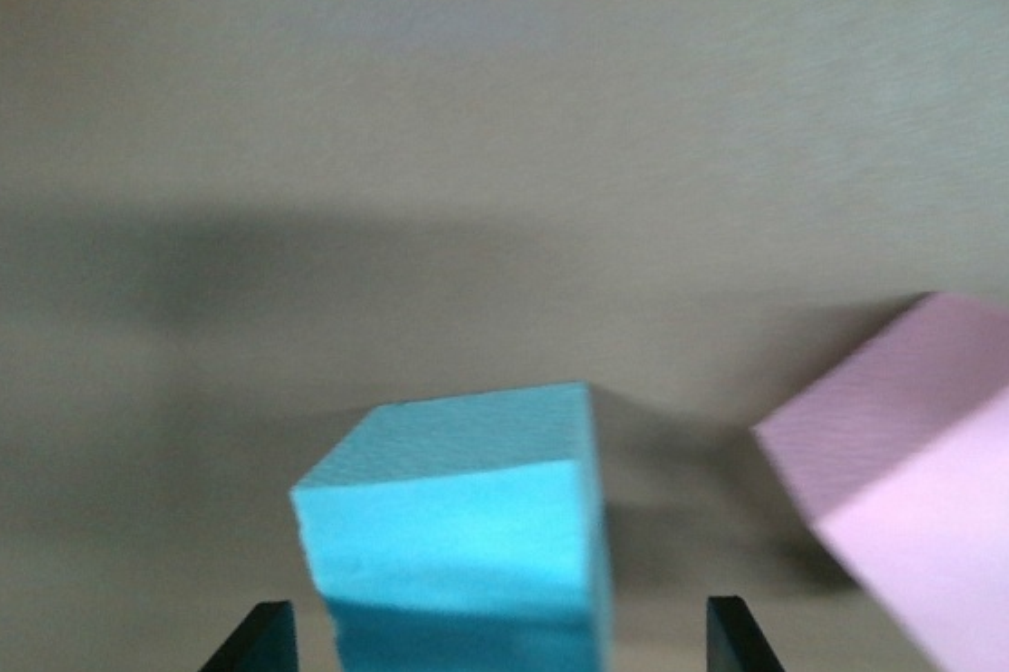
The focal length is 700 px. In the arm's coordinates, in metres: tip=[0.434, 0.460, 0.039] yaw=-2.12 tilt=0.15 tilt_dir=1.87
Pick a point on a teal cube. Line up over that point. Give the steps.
Teal cube: at (459, 555)
Spot straight below the gripper: (503, 607)
Gap right in the image ≈ -0.003 m
Gap up in the image ≈ 0.028 m
Image right, in the arm's axes = (cos(yaw), sin(yaw)) = (cos(-2.12), sin(-2.12)) = (-0.522, -0.853)
Image up, in the arm's axes = (-sin(yaw), cos(yaw)) = (0.853, -0.522)
Move = gap right × image right + gap up × image up = -0.003 × (-0.522, -0.853) + 0.028 × (0.853, -0.522) = (0.025, -0.012) m
Target = tip + move = (0.434, 0.460) + (0.025, -0.012) = (0.459, 0.448) m
Length of the move = √(0.025² + (-0.012)²) = 0.028 m
Lined up before moving (within 0.02 m)? 0.028 ≥ 0.02, so no
